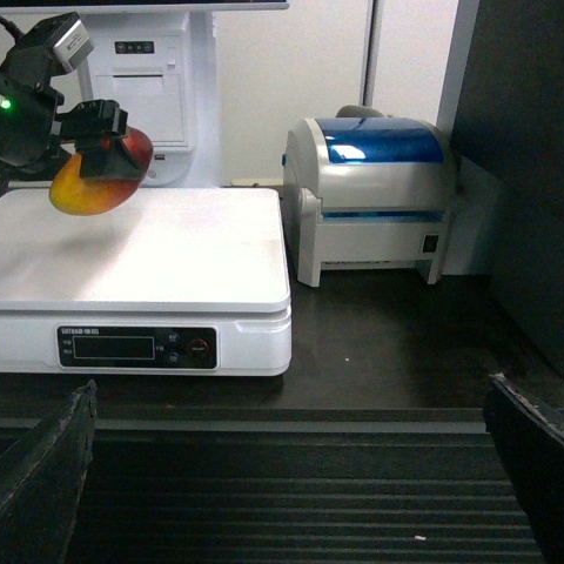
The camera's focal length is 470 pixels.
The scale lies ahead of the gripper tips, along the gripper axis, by 33.7 centimetres.
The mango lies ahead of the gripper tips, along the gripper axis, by 29.9 centimetres.
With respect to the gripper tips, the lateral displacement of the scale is 13.4 centimetres to the left.
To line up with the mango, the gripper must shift left.
